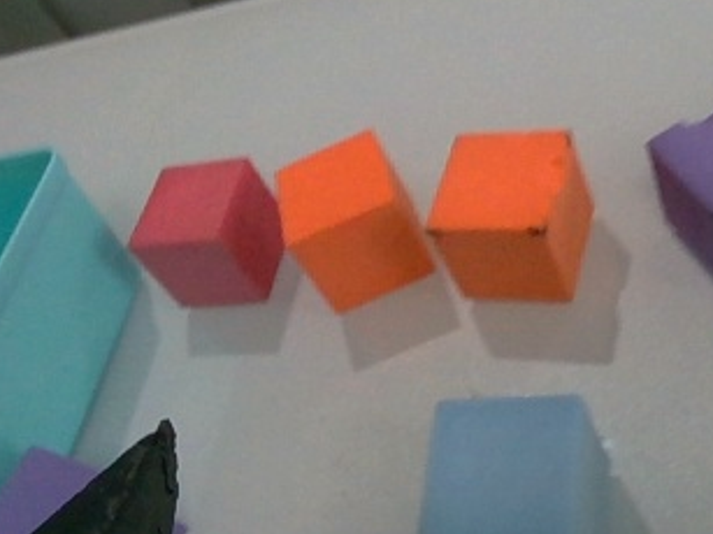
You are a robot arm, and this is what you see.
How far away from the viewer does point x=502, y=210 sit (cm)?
The depth at point x=502, y=210 is 42.8 centimeters.
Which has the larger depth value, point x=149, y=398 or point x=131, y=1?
Between point x=149, y=398 and point x=131, y=1, the object deeper in the scene is point x=131, y=1.
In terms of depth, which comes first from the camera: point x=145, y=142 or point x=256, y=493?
Looking at point x=145, y=142 and point x=256, y=493, what sits nearer the lens is point x=256, y=493.
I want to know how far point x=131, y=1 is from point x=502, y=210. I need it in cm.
Taking depth into account, point x=131, y=1 and point x=502, y=210 are 71.2 centimeters apart.
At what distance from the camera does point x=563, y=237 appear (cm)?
The photo places point x=563, y=237 at a depth of 43.5 centimeters.
